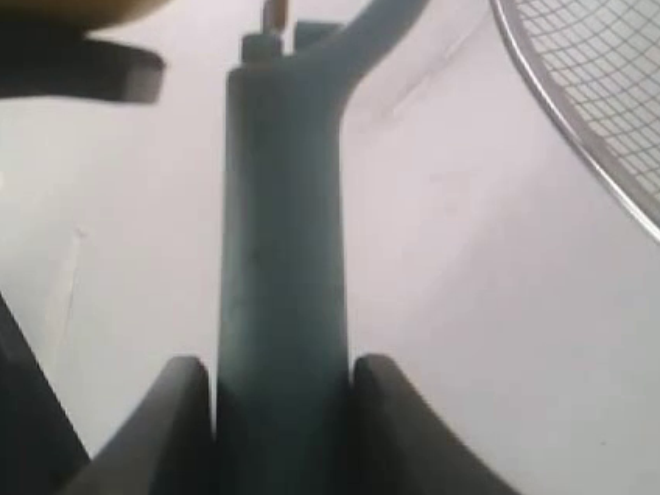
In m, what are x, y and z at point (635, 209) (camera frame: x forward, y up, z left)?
(0.192, 0.009, -0.073)

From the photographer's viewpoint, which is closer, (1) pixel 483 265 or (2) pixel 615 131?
(2) pixel 615 131

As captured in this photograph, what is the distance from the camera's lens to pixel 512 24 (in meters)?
0.214

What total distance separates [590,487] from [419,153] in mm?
129

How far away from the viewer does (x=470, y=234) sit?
0.281 m

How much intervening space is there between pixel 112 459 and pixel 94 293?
0.324 meters

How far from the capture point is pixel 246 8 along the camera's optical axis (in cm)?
36.1

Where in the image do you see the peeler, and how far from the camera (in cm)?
(280, 263), 11.1 cm

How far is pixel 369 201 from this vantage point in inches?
12.12

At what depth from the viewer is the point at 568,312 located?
10.16 inches

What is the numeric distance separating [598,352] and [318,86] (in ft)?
0.549

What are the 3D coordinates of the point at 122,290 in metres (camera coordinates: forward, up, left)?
(0.384, -0.022, 0.106)

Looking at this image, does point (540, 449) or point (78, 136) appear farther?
point (78, 136)

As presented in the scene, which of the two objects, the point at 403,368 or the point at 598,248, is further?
the point at 403,368

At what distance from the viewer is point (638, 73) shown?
0.251 metres

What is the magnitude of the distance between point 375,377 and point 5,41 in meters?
0.065

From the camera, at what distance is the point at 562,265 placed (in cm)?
26.1

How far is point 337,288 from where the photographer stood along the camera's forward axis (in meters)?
0.115
